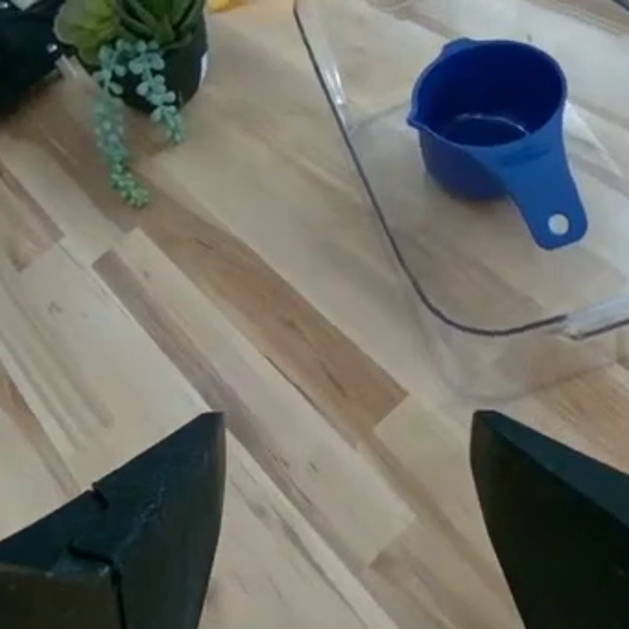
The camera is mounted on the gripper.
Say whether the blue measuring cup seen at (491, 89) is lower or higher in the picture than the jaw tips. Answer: Higher
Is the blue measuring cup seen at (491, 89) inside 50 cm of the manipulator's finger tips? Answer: Yep
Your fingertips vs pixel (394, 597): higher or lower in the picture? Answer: Higher
